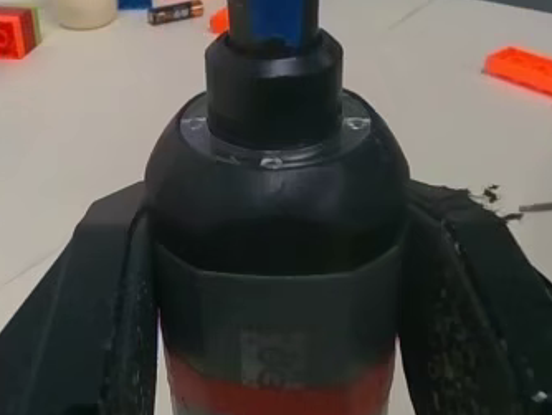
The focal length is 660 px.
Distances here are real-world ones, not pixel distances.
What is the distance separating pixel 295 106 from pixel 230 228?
0.051 feet

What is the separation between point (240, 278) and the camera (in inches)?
2.97

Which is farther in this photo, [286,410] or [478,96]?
[478,96]

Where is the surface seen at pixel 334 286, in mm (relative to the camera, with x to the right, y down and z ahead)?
(7, 9, 77)

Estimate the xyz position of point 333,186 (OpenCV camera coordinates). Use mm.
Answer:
(6, -3, 74)

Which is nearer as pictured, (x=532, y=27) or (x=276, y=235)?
(x=276, y=235)

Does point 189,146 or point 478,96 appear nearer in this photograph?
point 189,146

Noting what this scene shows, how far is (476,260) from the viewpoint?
74mm

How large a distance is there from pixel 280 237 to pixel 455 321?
2.1 centimetres

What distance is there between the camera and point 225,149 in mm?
76

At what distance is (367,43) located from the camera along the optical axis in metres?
0.515

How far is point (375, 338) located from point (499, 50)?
0.431 metres

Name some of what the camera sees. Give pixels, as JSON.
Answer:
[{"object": "red band", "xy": [280, 392]}]

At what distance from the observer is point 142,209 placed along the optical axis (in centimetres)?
8.5

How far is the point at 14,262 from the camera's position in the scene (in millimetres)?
290

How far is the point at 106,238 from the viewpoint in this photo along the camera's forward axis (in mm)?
78

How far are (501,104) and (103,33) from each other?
12.42 inches

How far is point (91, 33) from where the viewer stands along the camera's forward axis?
0.526 m
